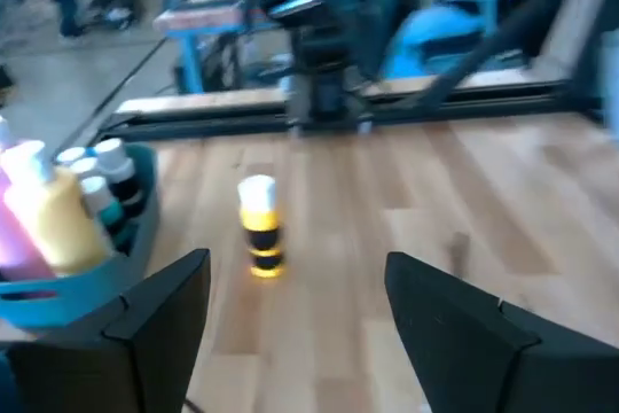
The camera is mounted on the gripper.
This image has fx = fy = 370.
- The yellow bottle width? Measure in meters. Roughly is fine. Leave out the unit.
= 0.05
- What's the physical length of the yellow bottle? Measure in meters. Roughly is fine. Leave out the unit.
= 0.11
